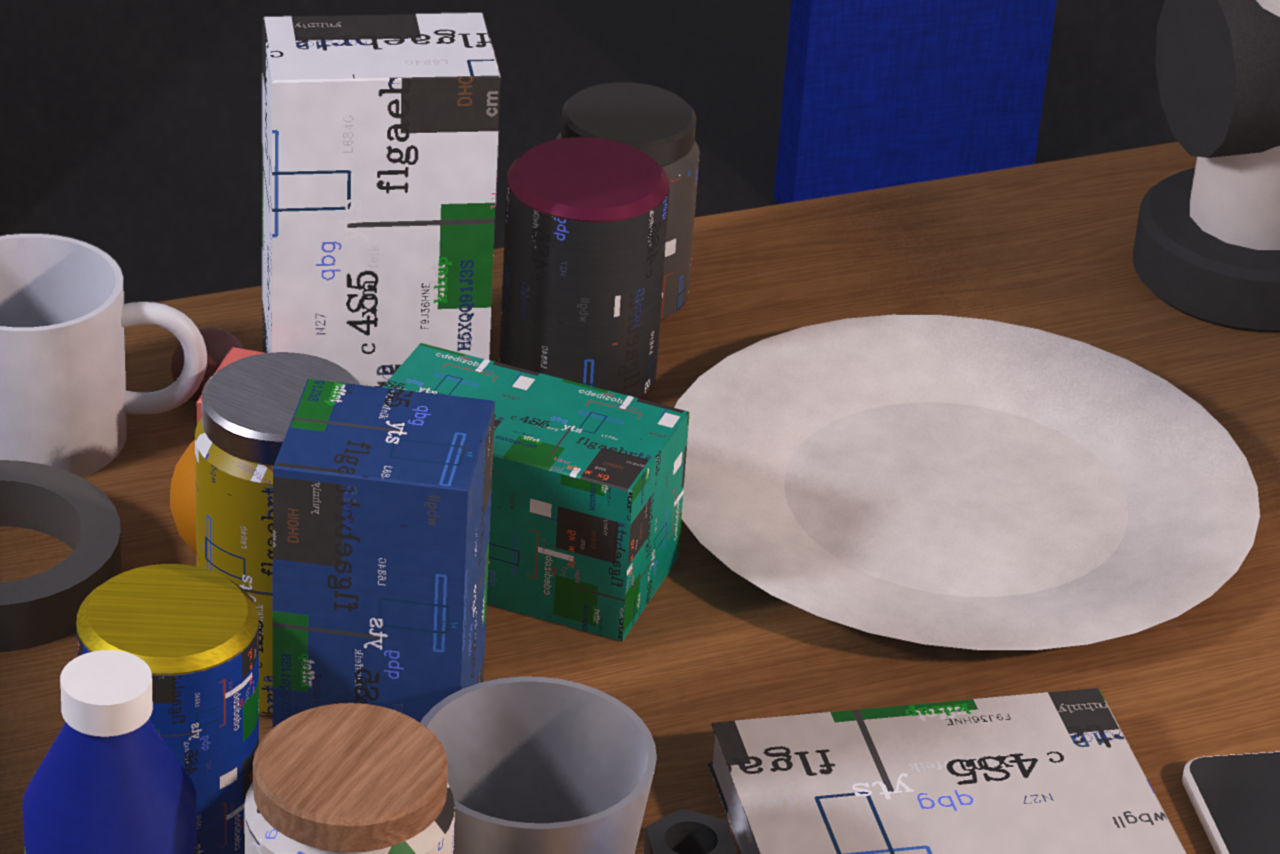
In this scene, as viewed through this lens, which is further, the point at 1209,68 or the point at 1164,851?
the point at 1209,68

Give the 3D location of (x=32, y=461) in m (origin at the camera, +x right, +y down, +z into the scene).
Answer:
(-0.267, 0.015, 1.566)

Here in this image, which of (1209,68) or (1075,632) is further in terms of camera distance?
(1209,68)

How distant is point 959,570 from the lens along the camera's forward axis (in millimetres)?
1553

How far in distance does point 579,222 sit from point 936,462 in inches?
7.80

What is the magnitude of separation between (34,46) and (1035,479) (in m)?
2.057

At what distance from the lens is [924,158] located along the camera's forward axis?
329.9 centimetres

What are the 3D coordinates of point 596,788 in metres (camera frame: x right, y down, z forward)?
(-0.016, 0.133, 1.315)

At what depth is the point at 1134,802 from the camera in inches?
55.00

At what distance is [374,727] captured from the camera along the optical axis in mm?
1209

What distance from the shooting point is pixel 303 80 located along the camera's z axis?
59.90 inches

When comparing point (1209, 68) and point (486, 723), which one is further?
point (1209, 68)

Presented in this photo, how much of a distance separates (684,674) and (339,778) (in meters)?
0.323

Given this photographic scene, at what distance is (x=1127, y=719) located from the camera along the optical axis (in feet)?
4.846

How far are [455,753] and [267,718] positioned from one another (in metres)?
0.164

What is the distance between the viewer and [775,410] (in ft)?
5.388

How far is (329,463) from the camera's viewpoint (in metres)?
1.277
